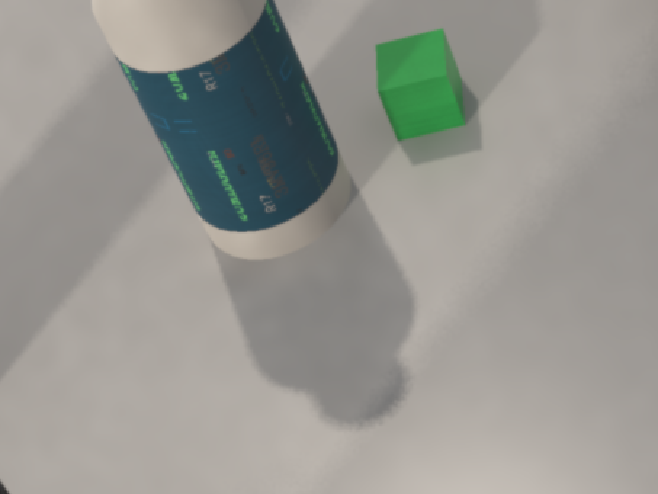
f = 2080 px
depth reading for the block at x=420, y=84: 75.8 centimeters
depth reading for pixel x=236, y=160: 72.1 centimeters
depth reading for pixel x=228, y=25: 68.6 centimeters
depth reading for pixel x=400, y=286: 72.7 centimeters
depth reading for the bottle at x=212, y=67: 69.2 centimeters
depth reading for pixel x=413, y=45: 77.1 centimeters
camera depth of pixel x=175, y=154: 73.0 centimeters
measured distance the block at x=420, y=84 to the bottle at x=212, y=67: 9.7 centimeters
